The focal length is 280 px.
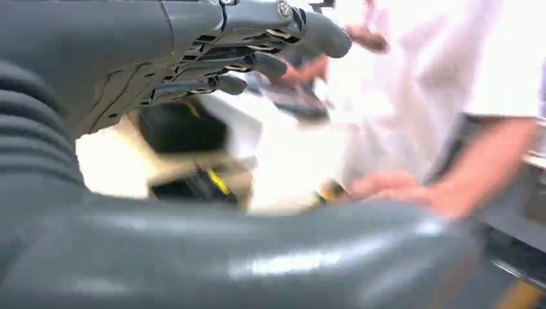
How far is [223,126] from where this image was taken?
0.80 meters

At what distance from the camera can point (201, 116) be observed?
774mm

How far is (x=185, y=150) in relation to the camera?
0.77m

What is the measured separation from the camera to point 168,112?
0.76 meters

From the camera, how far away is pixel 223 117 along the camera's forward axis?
32.26 inches
